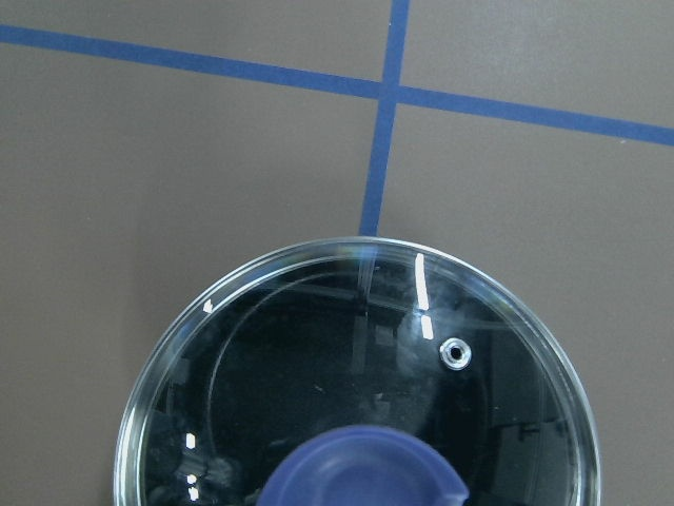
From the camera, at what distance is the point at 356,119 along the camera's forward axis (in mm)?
273

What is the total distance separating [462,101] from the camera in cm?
27.4

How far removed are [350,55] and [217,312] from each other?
15.9cm

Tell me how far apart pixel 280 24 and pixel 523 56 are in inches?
5.44

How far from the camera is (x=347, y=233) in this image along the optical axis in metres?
0.271

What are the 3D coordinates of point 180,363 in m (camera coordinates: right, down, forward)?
(-0.074, 0.051, 0.231)

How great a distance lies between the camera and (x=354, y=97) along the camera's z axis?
0.897ft

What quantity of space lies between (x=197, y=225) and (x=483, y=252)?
15.9cm

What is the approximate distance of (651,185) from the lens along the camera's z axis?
274 millimetres

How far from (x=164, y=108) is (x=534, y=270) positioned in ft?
0.736

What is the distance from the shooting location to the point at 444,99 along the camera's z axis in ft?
0.899

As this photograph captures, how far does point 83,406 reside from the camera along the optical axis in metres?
0.265

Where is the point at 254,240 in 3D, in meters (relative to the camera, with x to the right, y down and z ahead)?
(-0.046, -0.008, 0.270)

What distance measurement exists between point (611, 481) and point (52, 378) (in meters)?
0.311

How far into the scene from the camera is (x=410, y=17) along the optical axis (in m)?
0.275

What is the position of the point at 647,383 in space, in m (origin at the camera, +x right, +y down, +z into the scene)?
(0.172, 0.071, 0.270)

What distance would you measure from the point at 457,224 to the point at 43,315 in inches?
9.18

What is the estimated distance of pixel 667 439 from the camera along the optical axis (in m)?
0.269
